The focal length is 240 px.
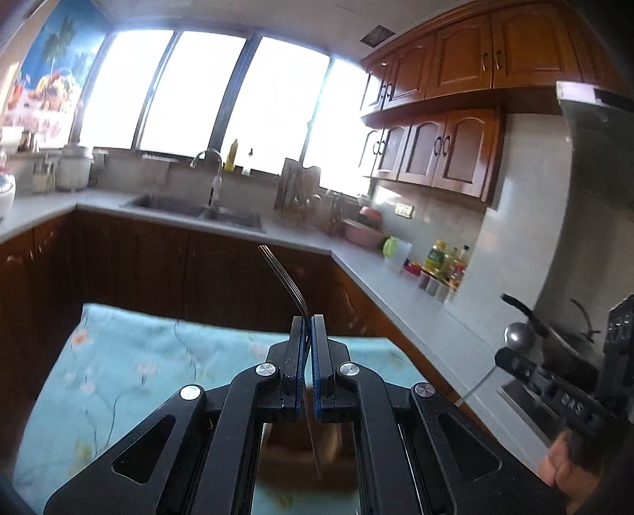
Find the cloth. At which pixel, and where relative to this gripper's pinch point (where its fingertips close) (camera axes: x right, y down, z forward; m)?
[130, 357], offset (-0.312, 0.138, 0.200)

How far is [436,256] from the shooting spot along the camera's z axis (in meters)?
1.150

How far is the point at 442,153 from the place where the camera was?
91.8 cm

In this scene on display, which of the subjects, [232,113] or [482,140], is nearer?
[482,140]

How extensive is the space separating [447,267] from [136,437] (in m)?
1.302

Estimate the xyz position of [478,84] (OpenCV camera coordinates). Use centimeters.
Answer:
(67.1, -68.6, 57.9)

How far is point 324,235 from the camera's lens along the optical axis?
5.266ft

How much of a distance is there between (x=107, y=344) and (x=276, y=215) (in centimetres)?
137.9

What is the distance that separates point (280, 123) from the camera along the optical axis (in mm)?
1631

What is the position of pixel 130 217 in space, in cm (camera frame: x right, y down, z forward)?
(-83.8, -20.6, 94.0)

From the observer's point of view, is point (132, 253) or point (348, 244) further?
point (348, 244)

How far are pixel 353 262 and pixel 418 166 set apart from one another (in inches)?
23.77

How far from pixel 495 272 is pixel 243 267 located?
1107mm

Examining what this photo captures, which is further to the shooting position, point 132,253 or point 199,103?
point 199,103

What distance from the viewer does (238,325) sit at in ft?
4.252

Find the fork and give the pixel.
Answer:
(283, 277)

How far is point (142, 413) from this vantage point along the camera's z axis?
0.801 ft

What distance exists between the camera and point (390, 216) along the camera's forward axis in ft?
5.646

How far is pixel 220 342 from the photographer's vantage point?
45.9cm
